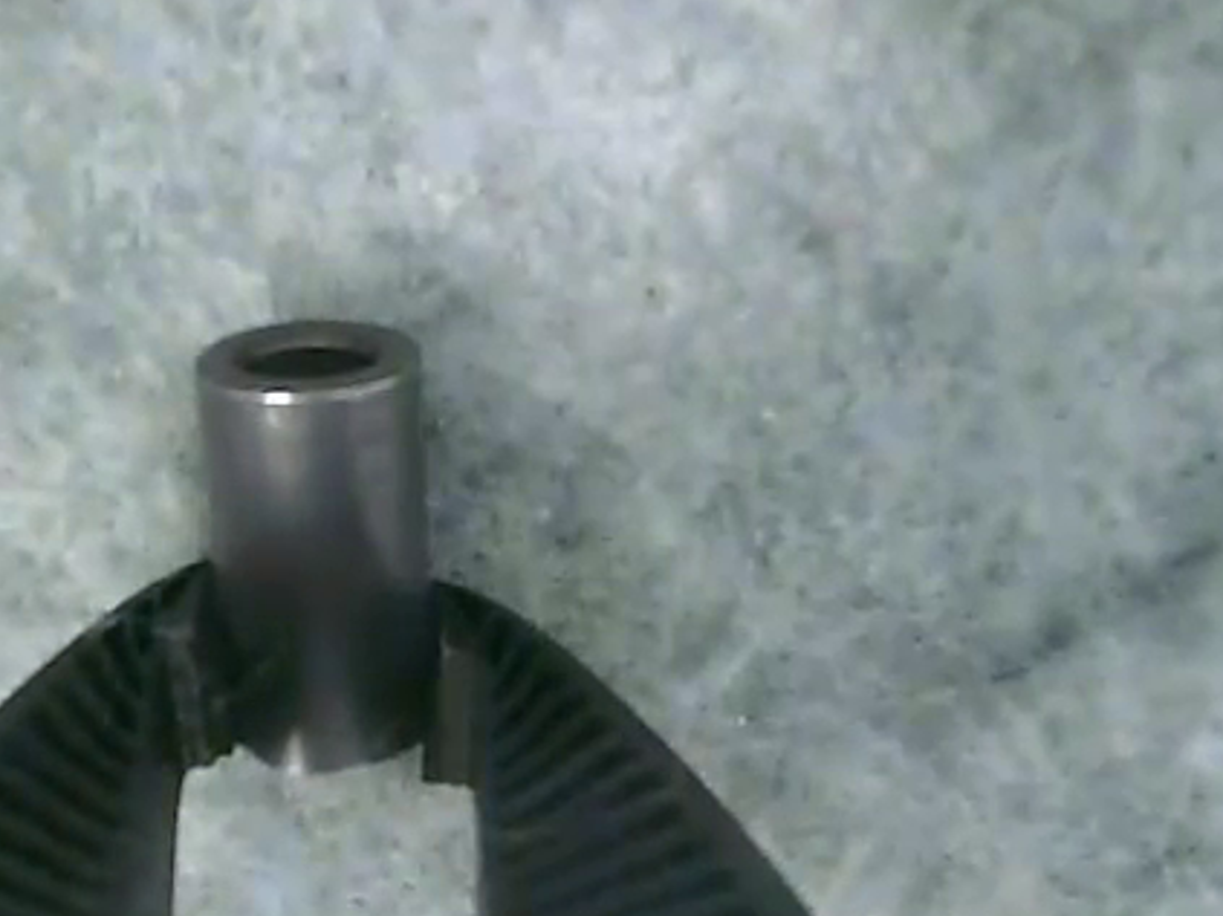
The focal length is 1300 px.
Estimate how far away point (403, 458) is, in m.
0.105
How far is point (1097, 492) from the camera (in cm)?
12.5
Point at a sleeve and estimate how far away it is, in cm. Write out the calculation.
Pixel: (310, 521)
Edge pixels: (304, 320), (333, 770)
Span in the image = √((333 − 304)² + (770 − 320)²) = 451 px
Real span ≈ 3.8 cm
Depth = focal length × real span / span in the image = 1300 × 3.8 / 451 = 11.0 cm
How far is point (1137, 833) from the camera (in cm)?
13.4
